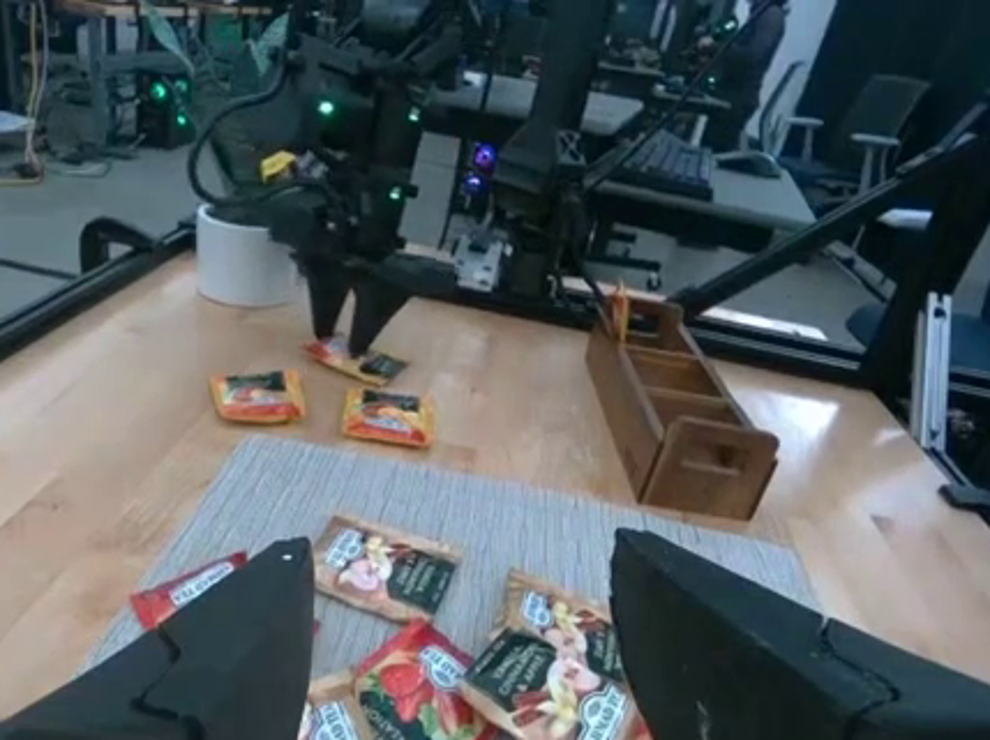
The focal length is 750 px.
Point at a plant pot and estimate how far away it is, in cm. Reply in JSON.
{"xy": [245, 266], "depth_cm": 66.4}
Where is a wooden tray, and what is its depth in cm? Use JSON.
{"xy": [695, 452], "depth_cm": 46.2}
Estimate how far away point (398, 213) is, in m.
0.56
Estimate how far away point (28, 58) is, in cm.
372.2
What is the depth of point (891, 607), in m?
0.43
